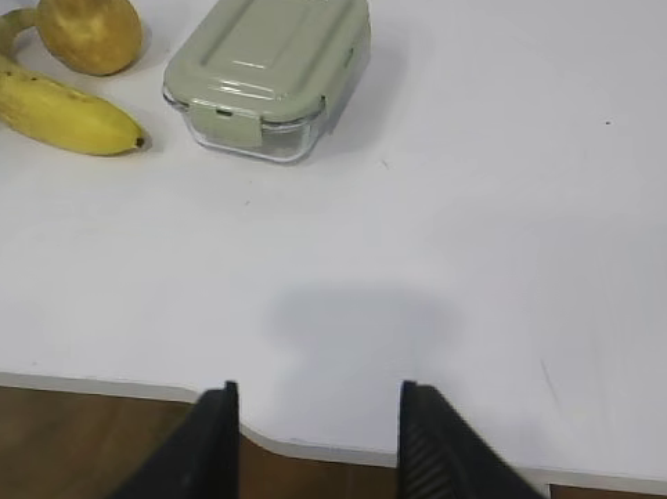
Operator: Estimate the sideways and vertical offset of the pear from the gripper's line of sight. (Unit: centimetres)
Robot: left: 14.7; up: 4.2
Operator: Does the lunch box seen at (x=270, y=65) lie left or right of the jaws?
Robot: left
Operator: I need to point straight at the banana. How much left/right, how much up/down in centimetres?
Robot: left: 17.3; up: 0.2
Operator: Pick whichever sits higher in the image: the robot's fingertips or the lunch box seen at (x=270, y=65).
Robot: the lunch box seen at (x=270, y=65)
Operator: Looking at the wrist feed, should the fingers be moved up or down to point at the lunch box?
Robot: up
